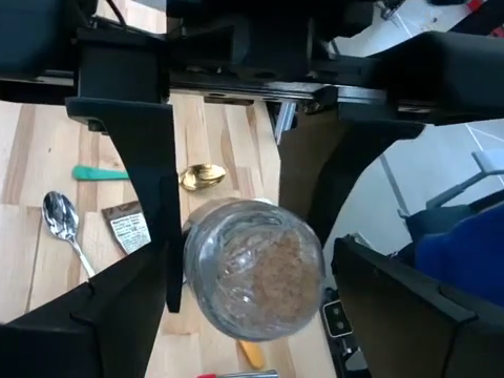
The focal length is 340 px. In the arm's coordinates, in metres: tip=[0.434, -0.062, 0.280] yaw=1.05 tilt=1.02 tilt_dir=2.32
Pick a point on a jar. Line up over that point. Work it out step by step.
Jar: at (254, 269)
Spot straight below the gripper: (254, 251)
Error right in the picture ~ -0.009 m
Error up in the picture ~ -0.012 m
Picture right, in the arm's axes = (cos(yaw), sin(yaw)) = (cos(1.05), sin(1.05)) = (0.498, 0.867)
Picture up, in the arm's axes = (-sin(yaw), cos(yaw)) = (-0.867, 0.498)
Move = error right * picture right + error up * picture up = -0.009 * (0.498, 0.867) + (-0.012) * (-0.867, 0.498) = (0.006, -0.014) m
Target = tip + move = (0.434, -0.062) + (0.006, -0.014) = (0.440, -0.076) m
Distance to move = sqrt(0.006**2 + (-0.014)**2) = 0.015 m
Lined up before moving (within 0.02 m)? 0.015 < 0.02, so yes
